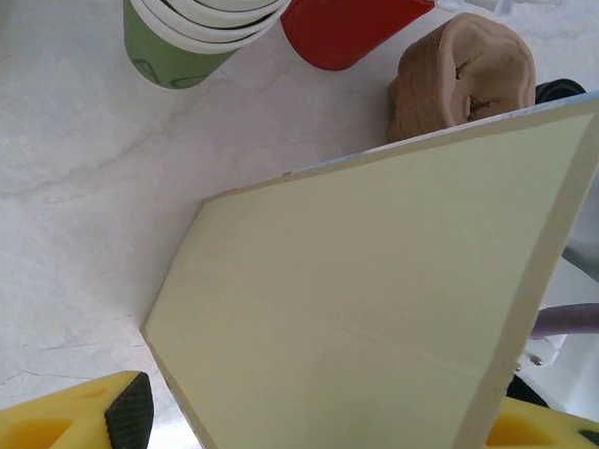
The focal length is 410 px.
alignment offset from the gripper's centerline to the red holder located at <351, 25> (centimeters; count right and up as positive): 6.4, 8.3
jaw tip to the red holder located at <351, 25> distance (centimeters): 28.1
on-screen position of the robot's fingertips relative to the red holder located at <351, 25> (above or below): below
